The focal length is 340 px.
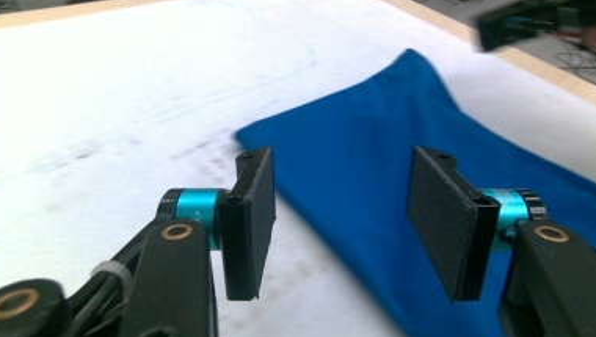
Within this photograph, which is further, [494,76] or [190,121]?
[494,76]

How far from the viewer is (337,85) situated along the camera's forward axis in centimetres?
31.8

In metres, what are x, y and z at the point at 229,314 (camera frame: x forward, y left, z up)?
(0.166, 0.033, -0.071)

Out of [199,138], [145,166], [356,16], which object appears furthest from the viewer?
[356,16]

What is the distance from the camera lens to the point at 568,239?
0.214 feet

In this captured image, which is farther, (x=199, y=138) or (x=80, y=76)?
(x=80, y=76)

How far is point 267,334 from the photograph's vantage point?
161mm

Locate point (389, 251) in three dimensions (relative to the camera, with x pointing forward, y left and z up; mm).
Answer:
(196, -54, -48)

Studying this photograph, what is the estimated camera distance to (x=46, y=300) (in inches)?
2.14

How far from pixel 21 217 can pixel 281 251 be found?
14.5 cm

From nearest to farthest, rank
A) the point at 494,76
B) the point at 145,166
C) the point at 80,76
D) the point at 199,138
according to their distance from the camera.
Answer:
the point at 145,166 < the point at 199,138 < the point at 80,76 < the point at 494,76

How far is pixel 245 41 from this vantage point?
35.7cm

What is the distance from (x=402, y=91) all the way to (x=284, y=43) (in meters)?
0.14

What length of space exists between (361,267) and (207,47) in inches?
10.37

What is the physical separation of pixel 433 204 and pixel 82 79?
0.30 meters

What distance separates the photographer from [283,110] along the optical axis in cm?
28.2

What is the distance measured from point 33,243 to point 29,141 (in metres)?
0.09

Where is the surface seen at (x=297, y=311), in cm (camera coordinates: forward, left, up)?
(17.0, 0.0, -7.2)

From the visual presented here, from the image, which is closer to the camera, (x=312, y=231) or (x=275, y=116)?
(x=312, y=231)

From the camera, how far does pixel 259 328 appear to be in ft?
0.53

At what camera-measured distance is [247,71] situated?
0.32 metres

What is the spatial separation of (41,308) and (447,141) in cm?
27.0

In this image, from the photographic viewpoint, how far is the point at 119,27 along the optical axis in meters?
0.35
